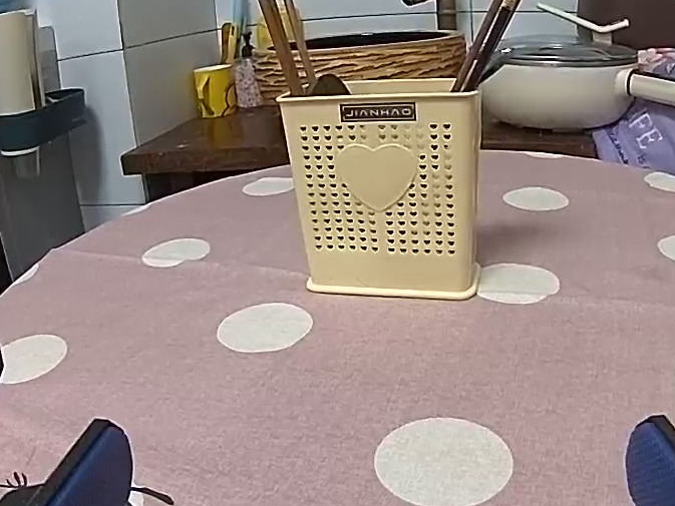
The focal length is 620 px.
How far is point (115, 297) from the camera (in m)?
0.503
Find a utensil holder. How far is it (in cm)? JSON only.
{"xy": [385, 155], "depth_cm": 42.7}
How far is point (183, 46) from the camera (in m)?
1.227
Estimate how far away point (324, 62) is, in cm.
92.8
